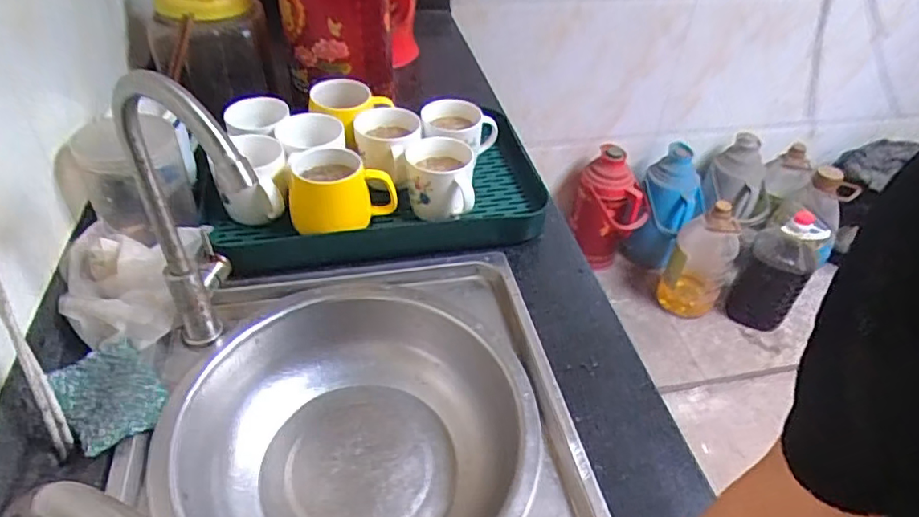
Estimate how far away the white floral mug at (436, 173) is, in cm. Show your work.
Edges: (440, 136), (440, 221)
Real size: about 10.5 cm
Apparent size = 221 - 136 = 85 px
Focal length: about 580 px
Distance from the camera = focal length * real size / apparent size = 580 * 10.5 / 85 = 71.6 cm
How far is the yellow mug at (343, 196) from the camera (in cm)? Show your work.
Edges: (288, 191), (397, 191)
Real size: about 12.7 cm
Apparent size = 397 - 288 = 109 px
Distance from the camera = focal length * real size / apparent size = 580 * 12.7 / 109 = 67.6 cm
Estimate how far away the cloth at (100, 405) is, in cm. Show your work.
Edges: (66, 420), (158, 374)
Real size: about 9.5 cm
Apparent size = sqrt((158 - 66)^2 + (420 - 374)^2) = 103 px
Distance from the camera = focal length * real size / apparent size = 580 * 9.5 / 103 = 53.5 cm
